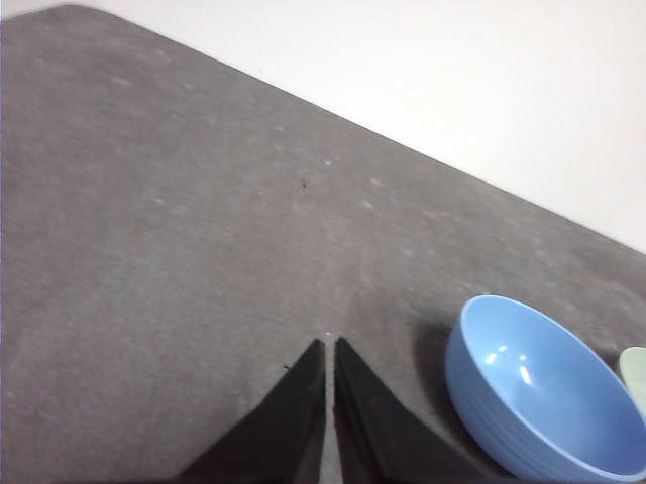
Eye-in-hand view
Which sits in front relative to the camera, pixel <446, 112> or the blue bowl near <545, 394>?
the blue bowl near <545, 394>
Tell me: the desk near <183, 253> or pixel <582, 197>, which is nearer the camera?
That's the desk near <183, 253>.
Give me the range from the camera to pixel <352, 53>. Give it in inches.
I'd say 25.8 in.
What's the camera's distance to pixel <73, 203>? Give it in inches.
That's 11.8 in.
